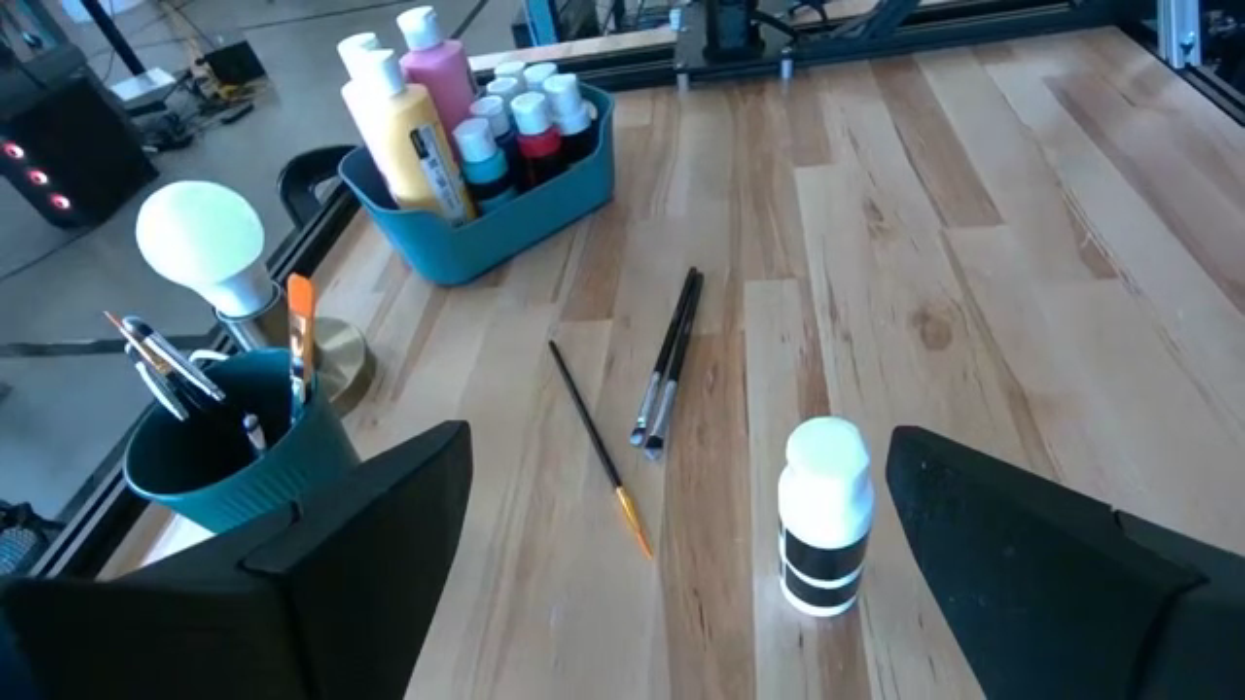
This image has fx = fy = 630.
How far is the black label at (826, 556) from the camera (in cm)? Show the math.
Real span ≈ 2.8 cm
Endpoints: (786, 555), (862, 557)
Span in the image = √((862 − 786)² + (557 − 555)²) = 76 px
Depth = focal length × real span / span in the image = 630 × 2.8 / 76 = 23.2 cm
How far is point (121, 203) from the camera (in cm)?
292.4
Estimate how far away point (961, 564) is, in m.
0.09
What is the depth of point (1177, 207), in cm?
40.6
